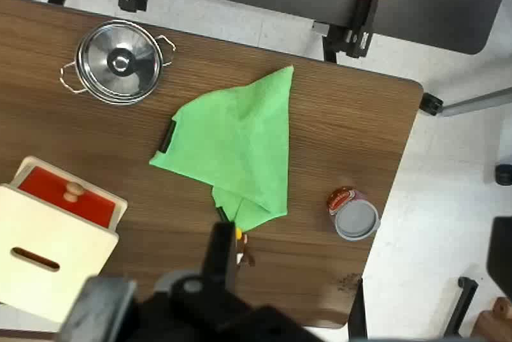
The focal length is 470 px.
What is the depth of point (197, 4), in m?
1.163
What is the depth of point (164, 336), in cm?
11.1
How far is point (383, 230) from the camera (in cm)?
153.0
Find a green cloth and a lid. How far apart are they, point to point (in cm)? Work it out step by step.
Green cloth: at (238, 141), depth ≈ 62.3 cm
Lid: at (108, 69), depth ≈ 56.0 cm
Difference across the image ≈ 16.9 cm
Depth difference = 62.3 − 56.0 = 6.3 cm
Straight-line distance = √(difference across the image² + depth difference²) = √(16.9² + 6.3²) = 18.0 cm
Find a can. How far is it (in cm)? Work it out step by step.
Position in the image: (356, 219)
Opposite edges: (343, 187), (363, 238)
Size in the image = √((363 − 343)² + (238 − 187)²) = 55 px
Real size ≈ 8.3 cm
Depth = focal length × real size ÷ size in the image = 470 × 8.3 ÷ 55 = 70.9 cm
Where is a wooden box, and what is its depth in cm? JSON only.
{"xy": [37, 242], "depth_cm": 56.2}
